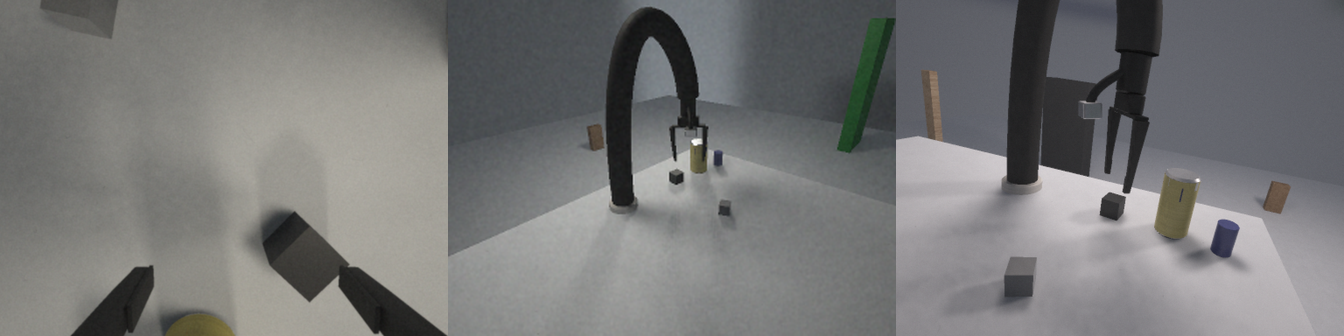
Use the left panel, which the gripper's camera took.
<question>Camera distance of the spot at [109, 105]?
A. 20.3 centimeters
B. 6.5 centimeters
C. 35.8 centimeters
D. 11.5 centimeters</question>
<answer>A.</answer>
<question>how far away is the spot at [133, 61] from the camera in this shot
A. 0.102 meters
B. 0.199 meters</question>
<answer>B.</answer>
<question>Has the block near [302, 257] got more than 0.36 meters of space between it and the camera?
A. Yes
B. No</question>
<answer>B.</answer>
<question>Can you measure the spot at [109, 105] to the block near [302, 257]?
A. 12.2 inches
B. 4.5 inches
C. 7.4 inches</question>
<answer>C.</answer>
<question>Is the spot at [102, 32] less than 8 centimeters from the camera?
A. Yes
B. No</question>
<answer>B.</answer>
